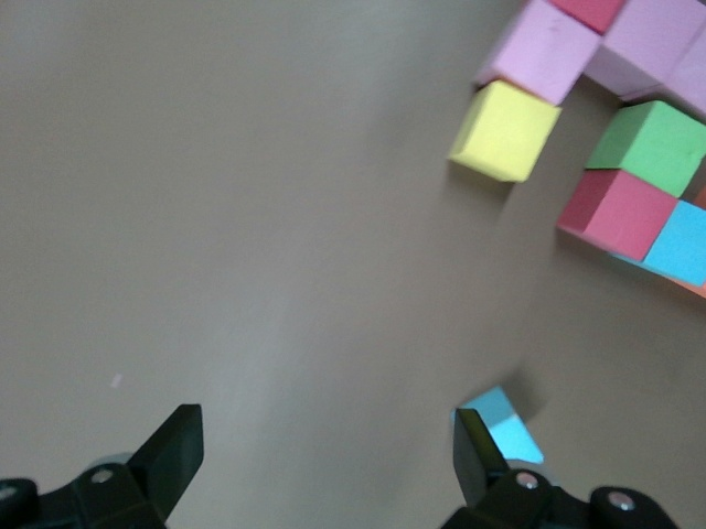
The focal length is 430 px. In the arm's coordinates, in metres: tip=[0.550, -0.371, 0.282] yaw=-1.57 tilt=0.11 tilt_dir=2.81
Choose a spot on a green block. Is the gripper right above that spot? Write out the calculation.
Green block: pixel (653, 142)
Where the gripper would land: (356, 278)
Offset right in the picture ≈ 0.252 m
Offset up in the picture ≈ 0.125 m
Picture right, in the arm's axes = (cos(yaw), sin(yaw)) = (cos(-1.57), sin(-1.57)) = (0.001, -1.000)
Picture up, in the arm's axes = (-sin(yaw), cos(yaw)) = (1.000, 0.001)
Move = offset right · picture right + offset up · picture up = 0.252 · (0.001, -1.000) + 0.125 · (1.000, 0.001) = (0.125, -0.252) m
New position = tip + move = (0.550, -0.371) + (0.125, -0.252) = (0.675, -0.623) m
Distance to move = √(0.125² + (-0.252)²) = 0.281 m
Lined up (within 0.02 m)? 0.281 ≥ 0.02, so no
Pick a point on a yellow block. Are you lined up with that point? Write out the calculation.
Yellow block: pixel (509, 123)
Where the gripper would land: (356, 278)
Offset right in the picture ≈ 0.131 m
Offset up in the picture ≈ 0.142 m
Picture right, in the arm's axes = (cos(yaw), sin(yaw)) = (cos(-1.57), sin(-1.57)) = (0.001, -1.000)
Picture up, in the arm's axes = (-sin(yaw), cos(yaw)) = (1.000, 0.001)
Move = offset right · picture right + offset up · picture up = 0.131 · (0.001, -1.000) + 0.142 · (1.000, 0.001) = (0.142, -0.131) m
New position = tip + move = (0.550, -0.371) + (0.142, -0.131) = (0.692, -0.502) m
Distance to move = √(0.142² + (-0.131)²) = 0.193 m
Lined up (within 0.02 m)? 0.193 ≥ 0.02, so no
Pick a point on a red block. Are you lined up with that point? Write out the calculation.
Red block: pixel (594, 19)
Where the gripper would land: (356, 278)
Offset right in the picture ≈ 0.194 m
Offset up in the picture ≈ 0.221 m
Picture right, in the arm's axes = (cos(yaw), sin(yaw)) = (cos(-1.57), sin(-1.57)) = (0.001, -1.000)
Picture up, in the arm's axes = (-sin(yaw), cos(yaw)) = (1.000, 0.001)
Move = offset right · picture right + offset up · picture up = 0.194 · (0.001, -1.000) + 0.221 · (1.000, 0.001) = (0.221, -0.194) m
New position = tip + move = (0.550, -0.371) + (0.221, -0.194) = (0.771, -0.565) m
Distance to move = √(0.221² + (-0.194)²) = 0.294 m
Lined up (within 0.02 m)? 0.294 ≥ 0.02, so no
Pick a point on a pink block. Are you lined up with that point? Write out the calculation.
Pink block: pixel (616, 212)
Where the gripper would land: (356, 278)
Offset right in the picture ≈ 0.228 m
Offset up in the picture ≈ 0.068 m
Picture right, in the arm's axes = (cos(yaw), sin(yaw)) = (cos(-1.57), sin(-1.57)) = (0.001, -1.000)
Picture up, in the arm's axes = (-sin(yaw), cos(yaw)) = (1.000, 0.001)
Move = offset right · picture right + offset up · picture up = 0.228 · (0.001, -1.000) + 0.068 · (1.000, 0.001) = (0.068, -0.228) m
New position = tip + move = (0.550, -0.371) + (0.068, -0.228) = (0.618, -0.599) m
Distance to move = √(0.068² + (-0.228)²) = 0.238 m
Lined up (within 0.02 m)? 0.238 ≥ 0.02, so no
